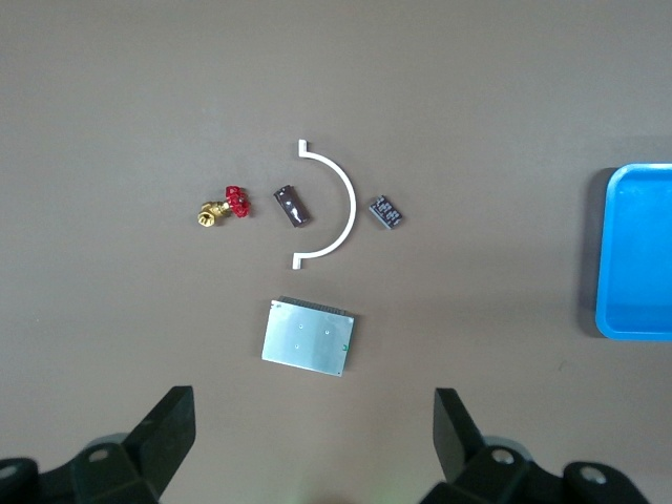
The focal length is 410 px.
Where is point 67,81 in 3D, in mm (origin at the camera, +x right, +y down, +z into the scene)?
(-430, -277, 639)

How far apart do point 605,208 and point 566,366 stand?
0.257 metres

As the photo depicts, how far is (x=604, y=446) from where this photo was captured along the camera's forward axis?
26.20 inches

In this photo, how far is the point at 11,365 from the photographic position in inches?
27.85

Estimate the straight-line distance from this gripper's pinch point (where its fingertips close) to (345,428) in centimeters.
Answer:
57.2

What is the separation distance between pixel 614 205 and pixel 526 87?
0.706 ft

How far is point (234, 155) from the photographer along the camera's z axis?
2.098 ft

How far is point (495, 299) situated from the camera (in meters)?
0.646

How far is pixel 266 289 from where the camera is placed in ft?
2.181

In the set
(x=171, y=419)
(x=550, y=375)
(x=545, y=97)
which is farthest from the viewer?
(x=550, y=375)

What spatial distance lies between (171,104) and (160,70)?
53 millimetres

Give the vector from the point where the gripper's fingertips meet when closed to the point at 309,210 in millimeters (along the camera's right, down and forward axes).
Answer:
(-37, -135, 480)

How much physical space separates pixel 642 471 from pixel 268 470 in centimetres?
62.5

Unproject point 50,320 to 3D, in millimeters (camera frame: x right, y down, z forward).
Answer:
(-496, 111, 693)

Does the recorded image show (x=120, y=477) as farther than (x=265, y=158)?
No

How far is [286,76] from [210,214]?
0.791ft

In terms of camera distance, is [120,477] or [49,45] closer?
[120,477]

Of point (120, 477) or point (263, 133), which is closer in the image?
point (120, 477)

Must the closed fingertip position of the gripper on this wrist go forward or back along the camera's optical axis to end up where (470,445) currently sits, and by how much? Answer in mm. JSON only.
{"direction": "back", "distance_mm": 51}

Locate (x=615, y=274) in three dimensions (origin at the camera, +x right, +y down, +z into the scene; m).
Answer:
(0.429, 0.028, 0.626)

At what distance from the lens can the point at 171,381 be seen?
0.695 m

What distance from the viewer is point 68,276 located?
0.681 metres

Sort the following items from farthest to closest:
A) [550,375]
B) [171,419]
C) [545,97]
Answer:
[550,375], [545,97], [171,419]

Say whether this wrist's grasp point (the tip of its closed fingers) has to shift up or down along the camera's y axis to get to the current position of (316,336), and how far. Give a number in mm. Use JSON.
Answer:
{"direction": "down", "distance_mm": 62}

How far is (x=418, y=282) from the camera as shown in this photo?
2.129ft

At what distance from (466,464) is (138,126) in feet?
2.269

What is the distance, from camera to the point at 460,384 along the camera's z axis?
0.666 meters
